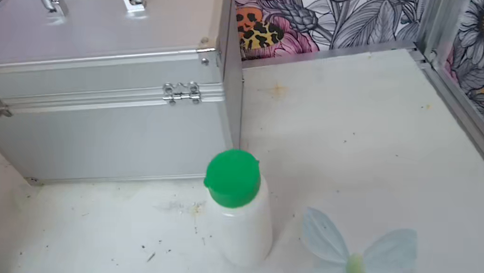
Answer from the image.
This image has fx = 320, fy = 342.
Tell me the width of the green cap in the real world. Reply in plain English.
Roughly 4.0 centimeters.

